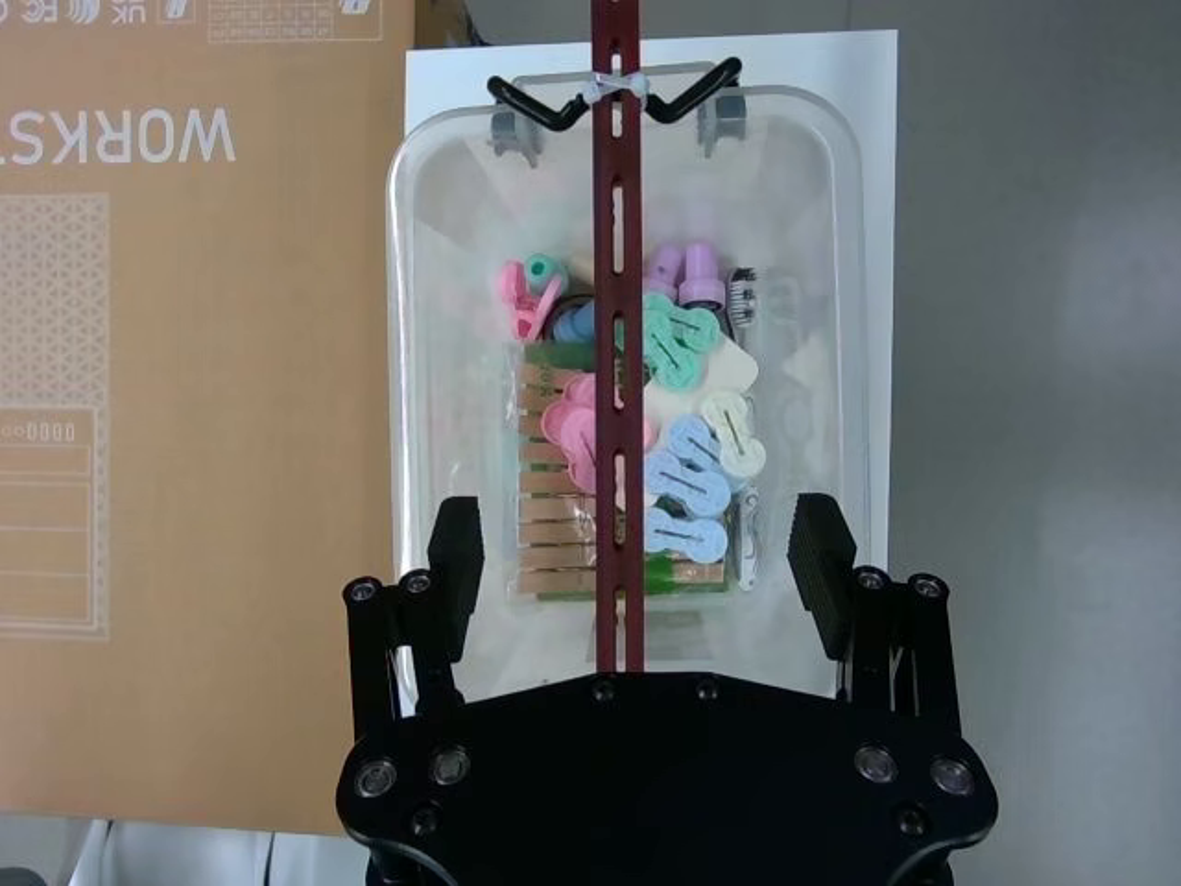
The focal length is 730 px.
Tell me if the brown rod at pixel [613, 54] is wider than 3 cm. No
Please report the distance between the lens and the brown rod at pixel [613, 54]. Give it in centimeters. Roughly 30.5 cm
